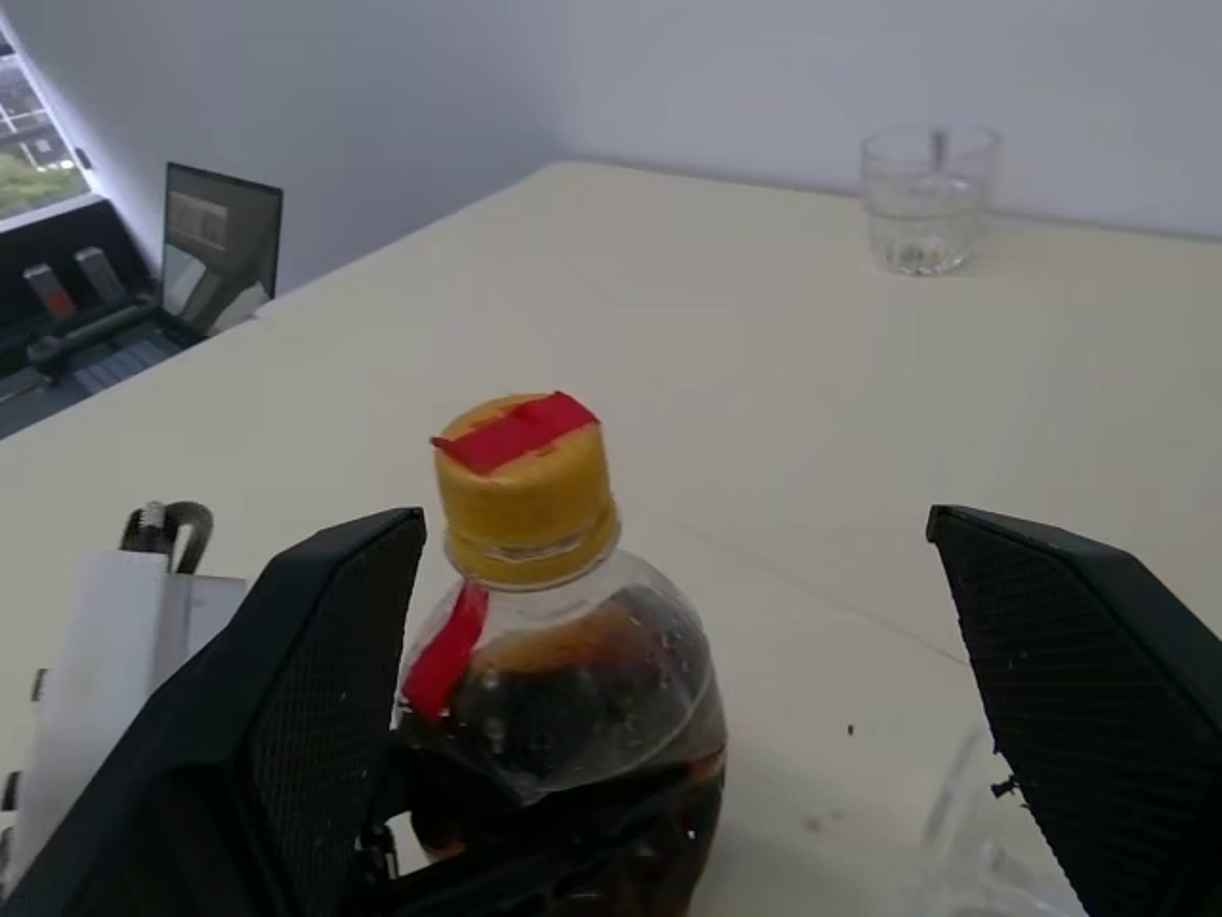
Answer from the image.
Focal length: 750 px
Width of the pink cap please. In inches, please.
I don't see any pink cap in this image.

Point to the yellow cap, then give the depth in inches.
column 520, row 480, 4.4 inches

